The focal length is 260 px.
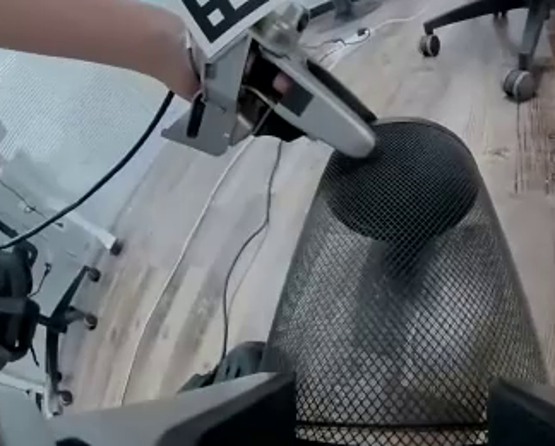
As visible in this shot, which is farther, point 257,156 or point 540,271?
point 257,156

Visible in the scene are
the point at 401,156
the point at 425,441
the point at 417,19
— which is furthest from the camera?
the point at 417,19

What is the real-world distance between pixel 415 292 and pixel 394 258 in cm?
2.0

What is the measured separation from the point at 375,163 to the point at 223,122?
13.7cm

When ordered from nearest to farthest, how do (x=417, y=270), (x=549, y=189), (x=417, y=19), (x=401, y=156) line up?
1. (x=417, y=270)
2. (x=401, y=156)
3. (x=549, y=189)
4. (x=417, y=19)

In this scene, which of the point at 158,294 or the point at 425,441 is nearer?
the point at 425,441

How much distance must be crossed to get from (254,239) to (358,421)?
526 mm

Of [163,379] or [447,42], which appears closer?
[163,379]

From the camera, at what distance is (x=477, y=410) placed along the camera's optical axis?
61 millimetres

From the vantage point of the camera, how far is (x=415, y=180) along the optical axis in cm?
13.1

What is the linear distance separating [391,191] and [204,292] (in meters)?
0.559

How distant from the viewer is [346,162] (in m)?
0.154

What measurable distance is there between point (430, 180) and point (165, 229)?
991mm

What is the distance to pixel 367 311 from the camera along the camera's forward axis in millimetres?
101

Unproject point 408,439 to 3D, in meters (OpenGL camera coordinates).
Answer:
(0.038, -0.076, -0.064)

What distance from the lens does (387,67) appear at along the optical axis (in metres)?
0.714

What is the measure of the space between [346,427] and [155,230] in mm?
1103

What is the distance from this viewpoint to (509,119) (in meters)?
0.341

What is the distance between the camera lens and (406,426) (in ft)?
0.222

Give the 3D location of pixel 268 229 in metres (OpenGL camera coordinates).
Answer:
(-0.020, -0.013, -0.585)

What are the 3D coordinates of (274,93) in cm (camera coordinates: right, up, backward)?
(-0.6, 9.4, -19.2)

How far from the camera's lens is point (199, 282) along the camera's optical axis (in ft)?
2.131

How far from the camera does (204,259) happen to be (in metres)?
0.687
